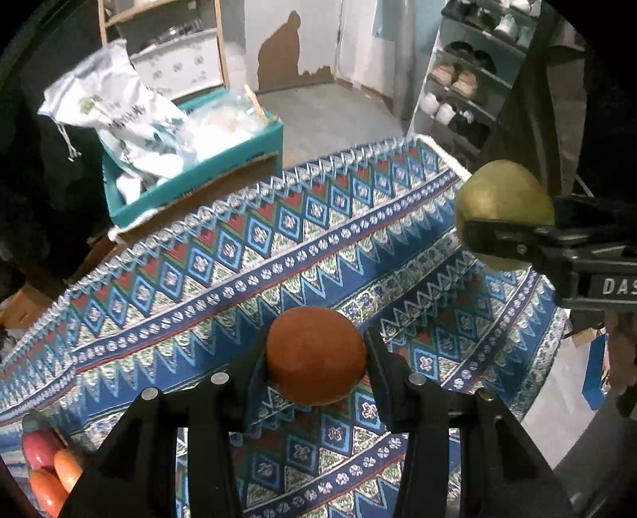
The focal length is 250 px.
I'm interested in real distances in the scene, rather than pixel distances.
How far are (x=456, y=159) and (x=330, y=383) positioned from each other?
1134mm

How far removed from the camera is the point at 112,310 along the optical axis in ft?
0.612

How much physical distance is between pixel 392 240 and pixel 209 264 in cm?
20.4

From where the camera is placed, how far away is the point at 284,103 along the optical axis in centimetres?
113.7

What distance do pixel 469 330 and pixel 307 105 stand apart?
1.344 m

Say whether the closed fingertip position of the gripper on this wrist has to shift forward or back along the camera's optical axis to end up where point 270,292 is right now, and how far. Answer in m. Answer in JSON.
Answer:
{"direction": "forward", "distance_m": 0.102}

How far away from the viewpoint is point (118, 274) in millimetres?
201

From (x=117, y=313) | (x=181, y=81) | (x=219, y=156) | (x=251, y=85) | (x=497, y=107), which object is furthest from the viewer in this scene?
(x=251, y=85)

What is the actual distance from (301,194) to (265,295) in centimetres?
12.4

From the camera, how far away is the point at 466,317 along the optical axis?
0.230 metres

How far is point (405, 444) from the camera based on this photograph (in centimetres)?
16.1

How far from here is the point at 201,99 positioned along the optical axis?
436 mm

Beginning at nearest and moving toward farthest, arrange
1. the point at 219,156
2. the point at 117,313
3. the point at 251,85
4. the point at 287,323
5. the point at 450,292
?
1. the point at 287,323
2. the point at 117,313
3. the point at 450,292
4. the point at 219,156
5. the point at 251,85

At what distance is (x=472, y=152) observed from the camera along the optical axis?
77.5 centimetres

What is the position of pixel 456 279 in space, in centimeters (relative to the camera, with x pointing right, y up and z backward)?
(16.2, -1.2, -25.1)

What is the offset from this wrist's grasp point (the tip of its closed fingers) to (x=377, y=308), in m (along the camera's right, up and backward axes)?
(0.060, -0.005, -0.105)

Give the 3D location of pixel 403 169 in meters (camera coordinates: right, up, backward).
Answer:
(0.125, 0.143, -0.315)

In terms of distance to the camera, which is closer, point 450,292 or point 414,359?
point 414,359

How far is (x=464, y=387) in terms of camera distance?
187 mm

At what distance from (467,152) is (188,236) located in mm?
1070

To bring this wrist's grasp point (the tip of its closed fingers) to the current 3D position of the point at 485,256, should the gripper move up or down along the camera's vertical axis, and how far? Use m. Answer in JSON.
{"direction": "up", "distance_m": 0.041}

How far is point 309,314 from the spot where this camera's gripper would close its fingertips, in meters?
0.035

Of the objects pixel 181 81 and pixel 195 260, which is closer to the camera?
pixel 195 260

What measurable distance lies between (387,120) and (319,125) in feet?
1.351

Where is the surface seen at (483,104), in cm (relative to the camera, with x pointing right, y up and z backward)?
(66.0, 64.7, -62.7)

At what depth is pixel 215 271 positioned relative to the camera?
0.231m
